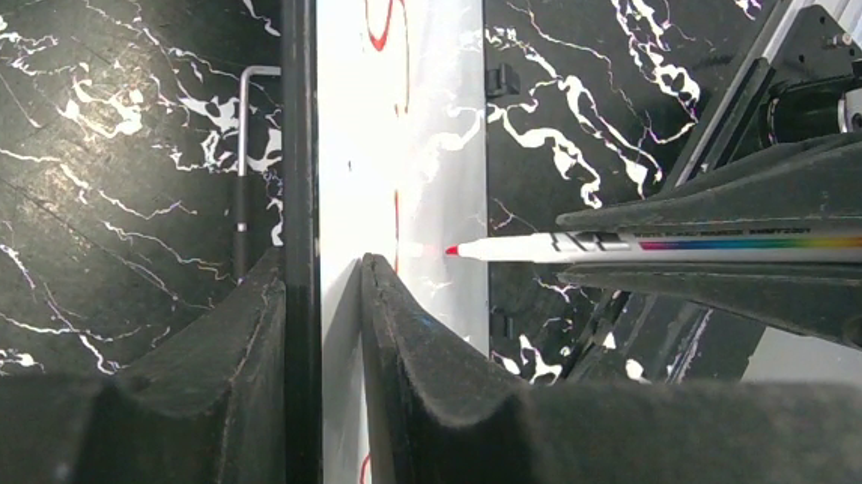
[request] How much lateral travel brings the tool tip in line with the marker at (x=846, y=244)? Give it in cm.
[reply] 12.2 cm right.
